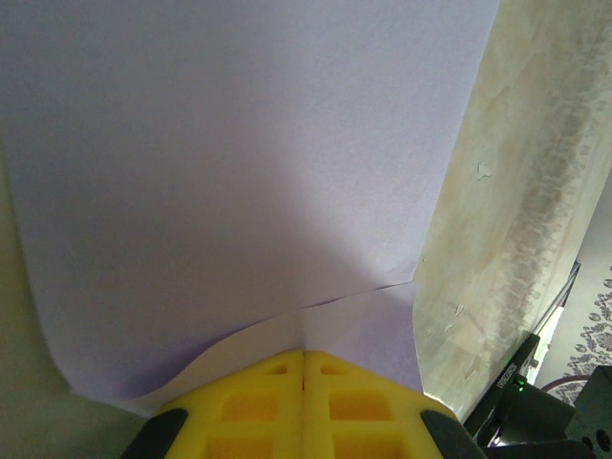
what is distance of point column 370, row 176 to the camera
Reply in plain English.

In this image, the depth of point column 370, row 176 is roughly 9.1 cm.

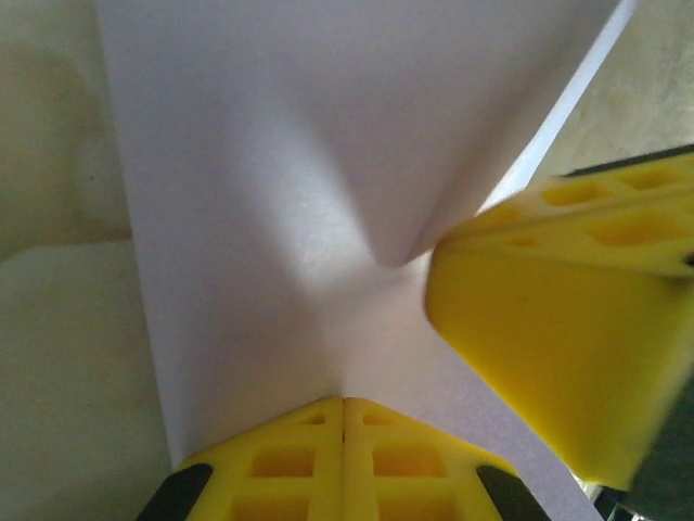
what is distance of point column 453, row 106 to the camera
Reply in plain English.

In this image, the depth of point column 453, row 106 is roughly 9.9 cm.

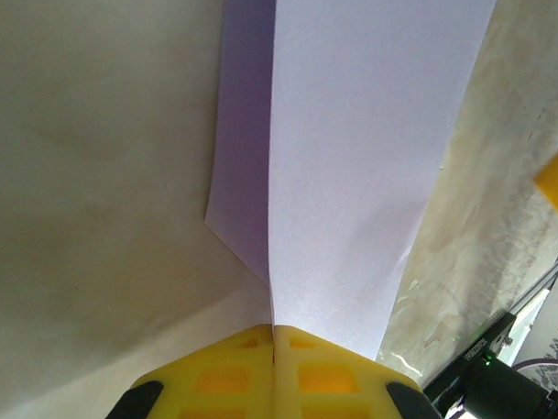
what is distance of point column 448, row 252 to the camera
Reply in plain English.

In this image, the depth of point column 448, row 252 is roughly 21.2 cm.

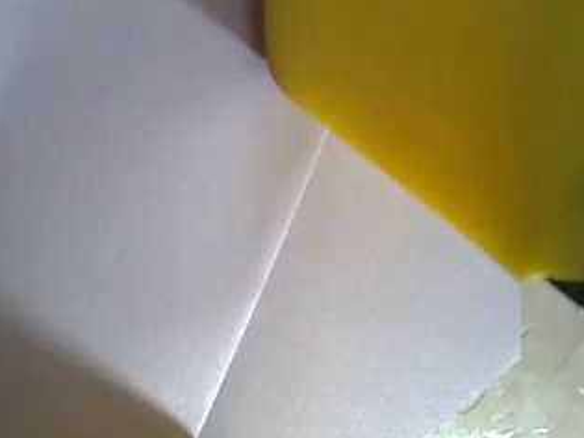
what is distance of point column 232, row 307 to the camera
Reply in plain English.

In this image, the depth of point column 232, row 307 is roughly 8.6 cm.

